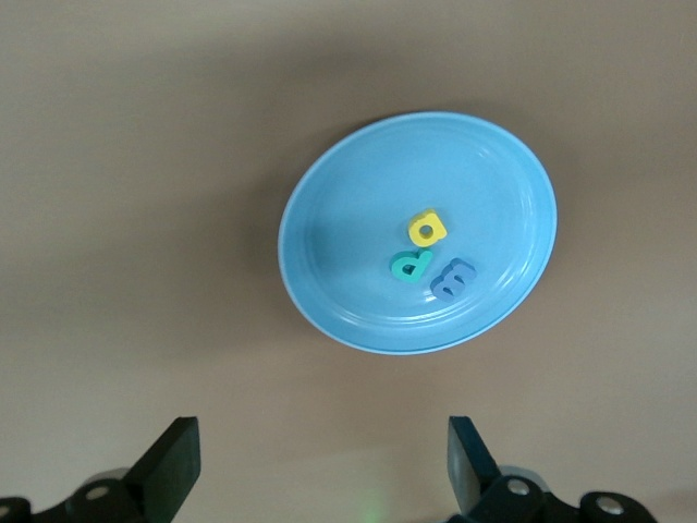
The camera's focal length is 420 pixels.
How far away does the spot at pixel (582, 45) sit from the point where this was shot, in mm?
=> 256 mm
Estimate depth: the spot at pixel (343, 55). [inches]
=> 9.8 in
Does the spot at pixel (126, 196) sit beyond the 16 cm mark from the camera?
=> yep
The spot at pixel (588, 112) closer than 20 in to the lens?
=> yep
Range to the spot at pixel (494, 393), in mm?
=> 429 mm
